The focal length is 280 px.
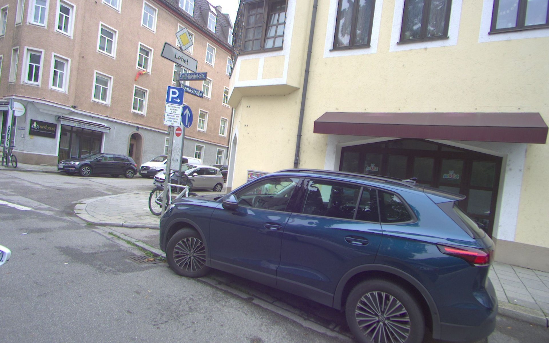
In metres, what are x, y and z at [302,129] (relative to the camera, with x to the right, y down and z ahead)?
(0.81, -1.48, 8.72)

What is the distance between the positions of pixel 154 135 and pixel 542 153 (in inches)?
989

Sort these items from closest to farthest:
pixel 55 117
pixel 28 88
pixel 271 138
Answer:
pixel 271 138 → pixel 28 88 → pixel 55 117

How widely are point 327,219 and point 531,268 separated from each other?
5.94 m

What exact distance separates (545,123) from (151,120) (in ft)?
82.0

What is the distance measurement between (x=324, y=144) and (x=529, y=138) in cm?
459

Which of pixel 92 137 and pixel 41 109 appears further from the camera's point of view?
pixel 92 137

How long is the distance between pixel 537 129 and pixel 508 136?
455mm

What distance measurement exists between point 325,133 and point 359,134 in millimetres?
989

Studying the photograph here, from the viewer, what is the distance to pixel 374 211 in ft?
9.31

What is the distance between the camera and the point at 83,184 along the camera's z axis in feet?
40.2

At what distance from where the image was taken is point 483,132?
5953 millimetres

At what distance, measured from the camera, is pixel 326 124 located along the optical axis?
24.9ft

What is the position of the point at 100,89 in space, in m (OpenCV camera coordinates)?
(-12.80, -6.29, 20.65)

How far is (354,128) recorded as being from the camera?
7.25 m

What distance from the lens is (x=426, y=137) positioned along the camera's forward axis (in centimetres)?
647

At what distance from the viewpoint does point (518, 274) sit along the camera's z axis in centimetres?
561

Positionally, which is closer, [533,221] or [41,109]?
[533,221]

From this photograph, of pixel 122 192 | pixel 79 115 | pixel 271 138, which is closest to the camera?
pixel 271 138

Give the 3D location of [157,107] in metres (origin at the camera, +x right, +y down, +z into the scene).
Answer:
(-10.36, -6.03, 24.78)

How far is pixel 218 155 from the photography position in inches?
1279

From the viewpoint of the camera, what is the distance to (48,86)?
17383mm

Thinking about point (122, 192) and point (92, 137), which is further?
point (92, 137)
